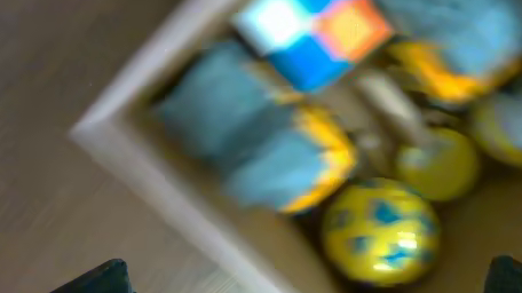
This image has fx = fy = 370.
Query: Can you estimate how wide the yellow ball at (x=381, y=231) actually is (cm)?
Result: My estimate is 6.3cm.
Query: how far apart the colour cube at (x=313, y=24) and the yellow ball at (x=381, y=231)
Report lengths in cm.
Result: Around 11.3cm.
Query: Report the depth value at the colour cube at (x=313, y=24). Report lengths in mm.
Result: I'd estimate 181mm.
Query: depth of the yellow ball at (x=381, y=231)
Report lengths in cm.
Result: Looks like 19.9cm.
